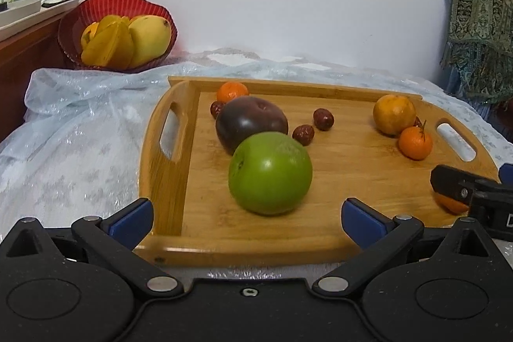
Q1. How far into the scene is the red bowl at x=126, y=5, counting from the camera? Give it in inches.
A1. 20.2 inches

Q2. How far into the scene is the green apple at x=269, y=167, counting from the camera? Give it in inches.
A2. 7.3 inches

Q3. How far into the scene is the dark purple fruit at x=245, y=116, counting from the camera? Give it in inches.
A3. 9.7 inches

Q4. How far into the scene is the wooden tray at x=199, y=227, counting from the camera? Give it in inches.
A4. 7.8 inches

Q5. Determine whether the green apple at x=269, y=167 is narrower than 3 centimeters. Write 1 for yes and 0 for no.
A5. 0

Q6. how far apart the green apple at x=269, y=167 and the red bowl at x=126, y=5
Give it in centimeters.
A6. 50.1 centimeters

